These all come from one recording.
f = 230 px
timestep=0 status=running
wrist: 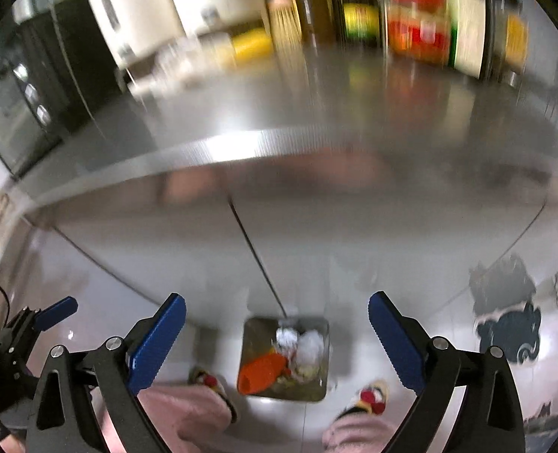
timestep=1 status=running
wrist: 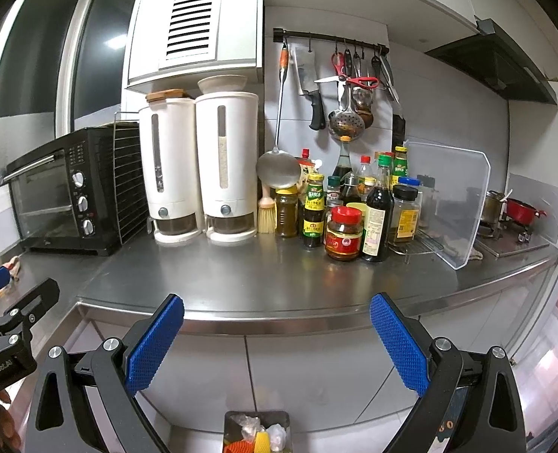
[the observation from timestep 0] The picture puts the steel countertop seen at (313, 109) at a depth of 5.4 inches.
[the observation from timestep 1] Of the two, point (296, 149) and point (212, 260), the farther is point (296, 149).
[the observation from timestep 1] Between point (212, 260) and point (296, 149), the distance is 16.9 inches.
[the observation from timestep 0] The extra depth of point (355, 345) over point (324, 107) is 22.3 inches.
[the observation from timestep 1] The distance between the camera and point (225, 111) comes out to 19.1 inches.
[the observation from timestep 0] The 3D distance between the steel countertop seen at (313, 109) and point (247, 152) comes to 2.3 inches.
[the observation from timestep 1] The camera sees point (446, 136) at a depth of 30.9 inches.
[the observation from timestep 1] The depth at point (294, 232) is 25.4 inches.
